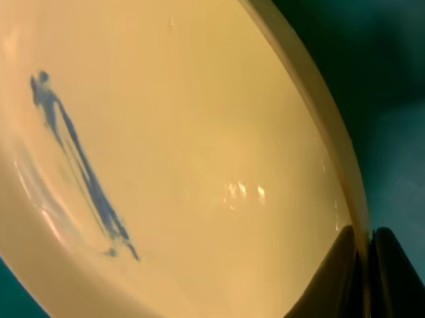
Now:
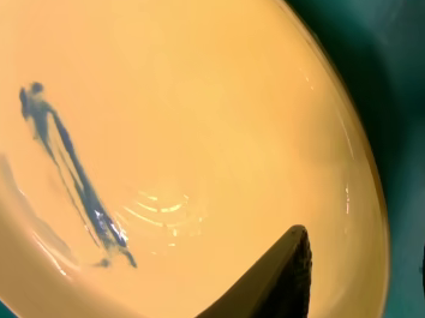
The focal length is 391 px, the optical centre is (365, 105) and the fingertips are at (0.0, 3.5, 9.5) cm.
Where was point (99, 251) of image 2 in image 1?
[106, 240]
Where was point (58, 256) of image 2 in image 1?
[70, 242]
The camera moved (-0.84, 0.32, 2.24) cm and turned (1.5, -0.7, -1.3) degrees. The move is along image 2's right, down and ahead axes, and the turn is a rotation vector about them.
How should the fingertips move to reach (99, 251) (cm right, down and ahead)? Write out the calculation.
Match in image 1: (106, 240)
Lens distortion: small, but the shift is too small to rely on once the turn is undone
Estimated depth: about 16.1 cm
Right of the camera: about -11.1 cm
Down from the camera: about 6.1 cm
Offset = (right, down, depth) - fingertips = (-11.1, 6.1, 16.1) - (0.0, 3.5, 9.5) = (-11.1, 2.6, 6.6) cm
Is that point where the fingertips would close? no
